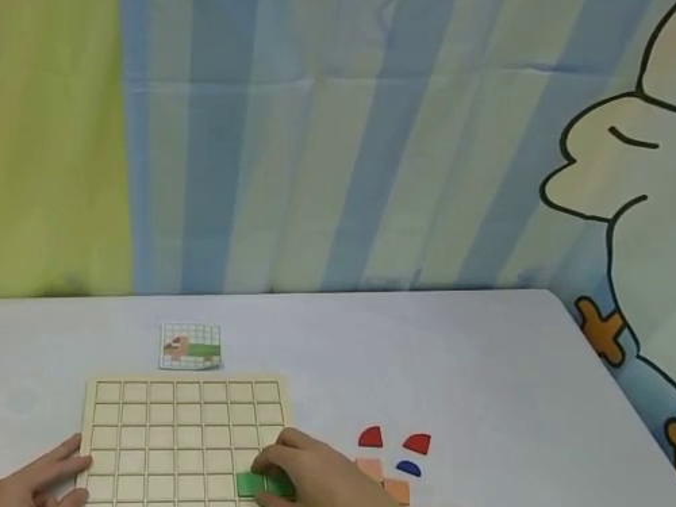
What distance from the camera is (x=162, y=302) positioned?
79.3 cm

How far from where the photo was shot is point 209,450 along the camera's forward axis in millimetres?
635

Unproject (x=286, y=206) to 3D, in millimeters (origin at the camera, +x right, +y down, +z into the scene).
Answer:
(-60, -60, 731)

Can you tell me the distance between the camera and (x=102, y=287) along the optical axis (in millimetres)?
755

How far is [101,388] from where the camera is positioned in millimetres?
651

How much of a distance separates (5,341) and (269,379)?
0.31 m

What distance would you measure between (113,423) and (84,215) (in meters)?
0.25

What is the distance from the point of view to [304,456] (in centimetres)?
56.4

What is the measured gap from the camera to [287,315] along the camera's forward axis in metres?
0.81

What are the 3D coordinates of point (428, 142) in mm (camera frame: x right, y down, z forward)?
(94, -134, 729)

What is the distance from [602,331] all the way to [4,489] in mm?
738

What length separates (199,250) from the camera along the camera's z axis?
2.410ft

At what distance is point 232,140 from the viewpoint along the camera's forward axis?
0.63 m

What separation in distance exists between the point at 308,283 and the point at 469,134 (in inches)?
11.00

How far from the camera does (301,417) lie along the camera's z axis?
68.8 centimetres

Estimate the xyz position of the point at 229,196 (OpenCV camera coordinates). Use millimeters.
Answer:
(-118, -69, 681)
